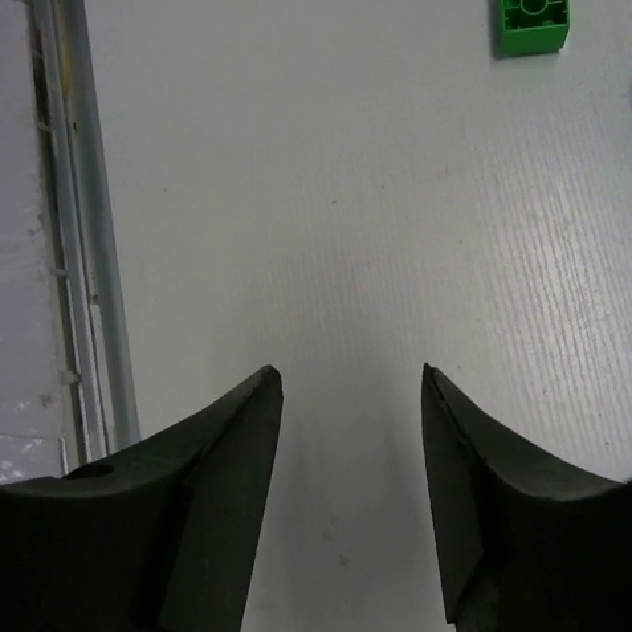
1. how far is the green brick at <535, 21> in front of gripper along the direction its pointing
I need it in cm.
Around 19.9 cm to go.
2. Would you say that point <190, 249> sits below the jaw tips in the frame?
No.
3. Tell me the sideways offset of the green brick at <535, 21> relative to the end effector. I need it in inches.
About 3.4 in right.
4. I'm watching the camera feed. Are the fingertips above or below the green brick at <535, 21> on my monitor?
The fingertips appear below the green brick at <535, 21> in the photo.
